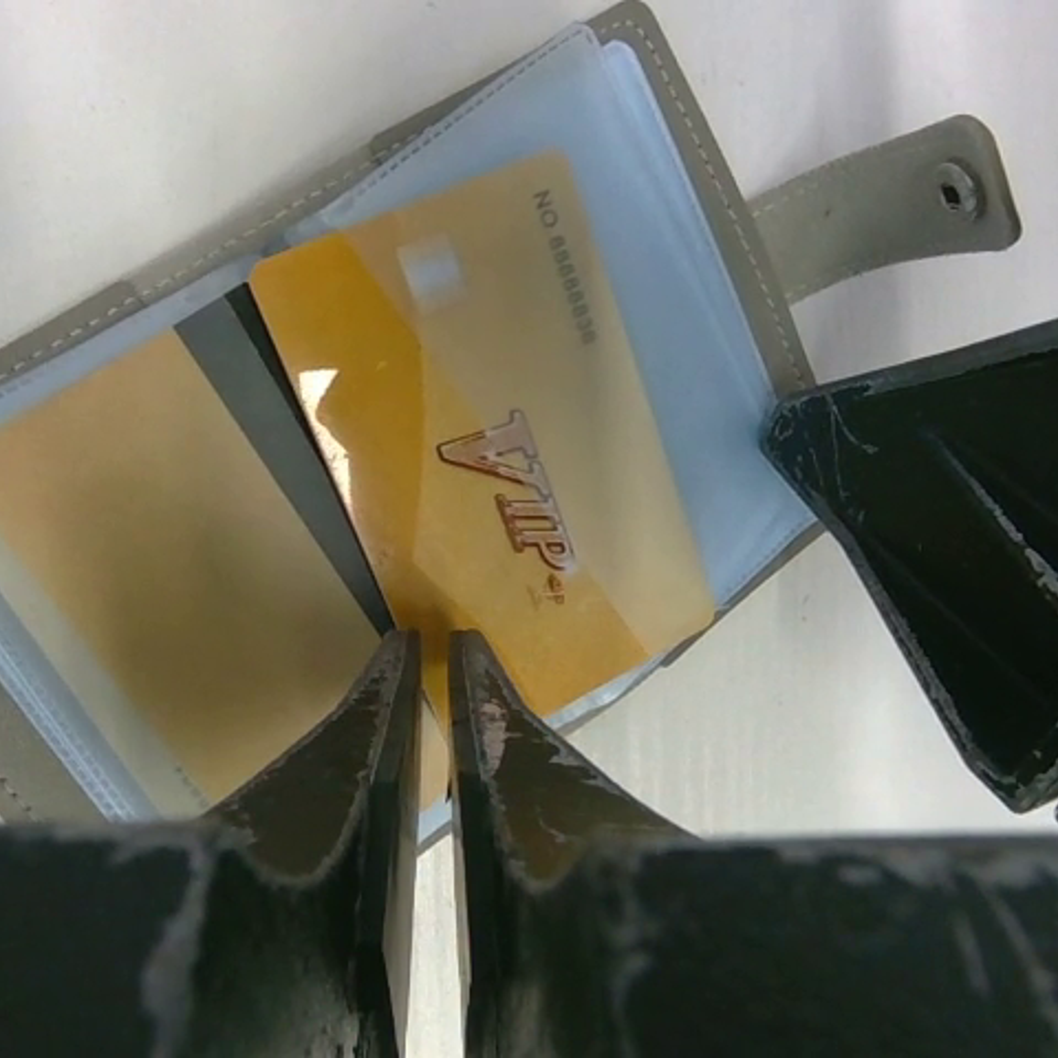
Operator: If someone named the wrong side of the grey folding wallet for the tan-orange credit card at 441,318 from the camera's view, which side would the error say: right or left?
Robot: right
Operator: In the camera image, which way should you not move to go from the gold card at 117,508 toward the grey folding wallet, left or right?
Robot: left
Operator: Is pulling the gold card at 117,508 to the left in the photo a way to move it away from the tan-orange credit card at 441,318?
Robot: yes
